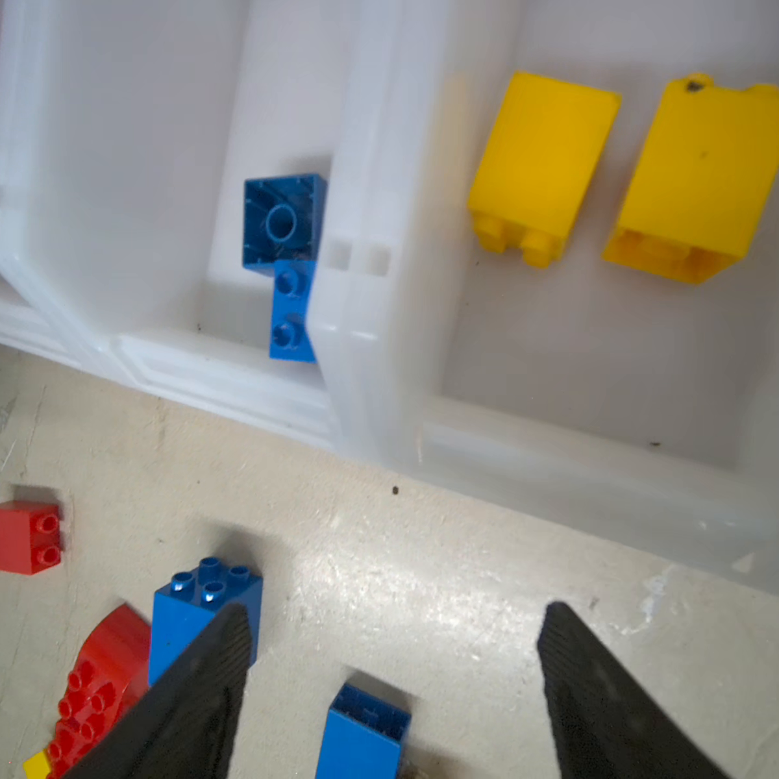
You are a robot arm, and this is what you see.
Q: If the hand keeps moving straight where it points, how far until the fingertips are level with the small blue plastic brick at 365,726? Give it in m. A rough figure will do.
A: 0.04 metres
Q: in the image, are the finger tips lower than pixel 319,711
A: no
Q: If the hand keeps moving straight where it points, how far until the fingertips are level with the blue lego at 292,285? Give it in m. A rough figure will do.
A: 0.09 metres
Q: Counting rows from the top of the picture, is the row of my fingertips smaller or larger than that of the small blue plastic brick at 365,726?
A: smaller
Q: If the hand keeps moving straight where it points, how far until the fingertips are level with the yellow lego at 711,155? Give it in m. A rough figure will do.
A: 0.06 metres
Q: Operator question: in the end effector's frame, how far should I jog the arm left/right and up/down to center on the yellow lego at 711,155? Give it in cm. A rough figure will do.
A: right 8 centimetres / up 9 centimetres
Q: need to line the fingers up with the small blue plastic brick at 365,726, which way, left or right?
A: left
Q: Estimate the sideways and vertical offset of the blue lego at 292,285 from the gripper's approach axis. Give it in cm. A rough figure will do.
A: left 3 centimetres / up 5 centimetres
